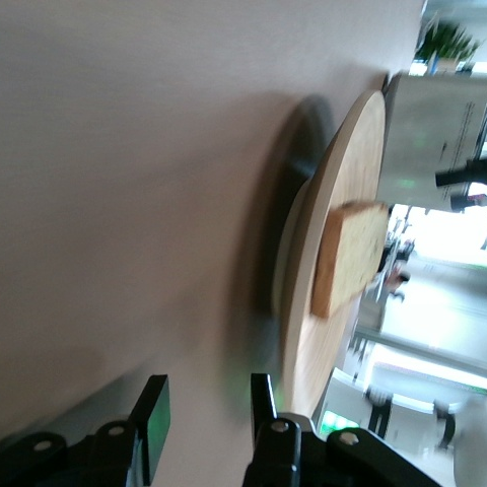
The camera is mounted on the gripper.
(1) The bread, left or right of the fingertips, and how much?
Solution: Right 4.2 inches.
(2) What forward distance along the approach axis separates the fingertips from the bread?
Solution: Roughly 6.4 inches.
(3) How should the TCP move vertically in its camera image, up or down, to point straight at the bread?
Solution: Up.
